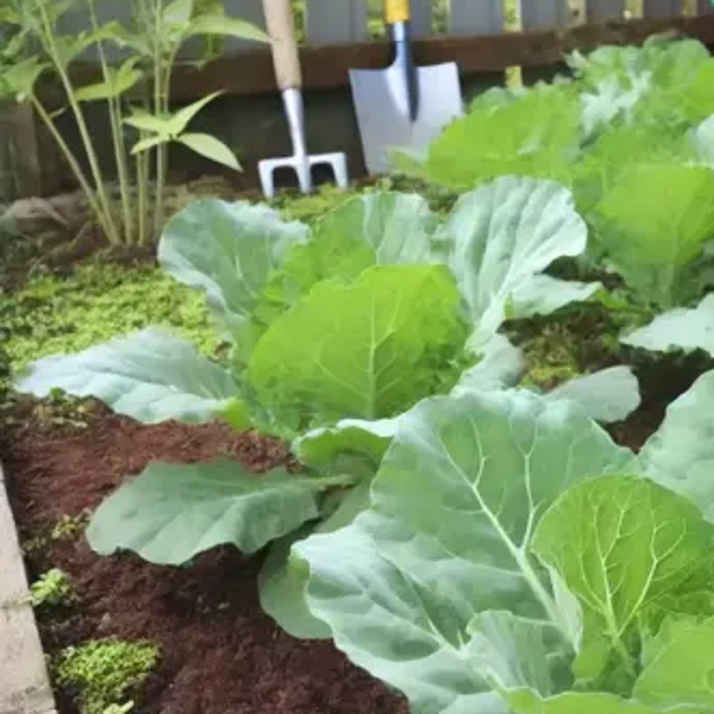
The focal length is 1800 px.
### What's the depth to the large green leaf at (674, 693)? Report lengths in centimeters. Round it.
approximately 144 centimeters

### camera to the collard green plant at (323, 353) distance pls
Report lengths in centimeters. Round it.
approximately 185 centimeters

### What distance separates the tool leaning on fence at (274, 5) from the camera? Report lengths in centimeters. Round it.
approximately 314 centimeters

